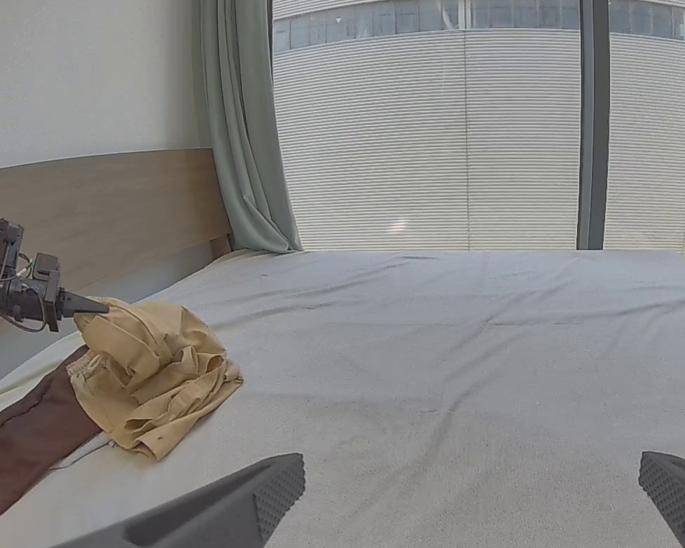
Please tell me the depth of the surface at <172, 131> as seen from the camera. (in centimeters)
approx. 150.2 centimeters
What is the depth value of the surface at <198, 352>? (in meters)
approx. 0.676 meters
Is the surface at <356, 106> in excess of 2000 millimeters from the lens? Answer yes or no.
no
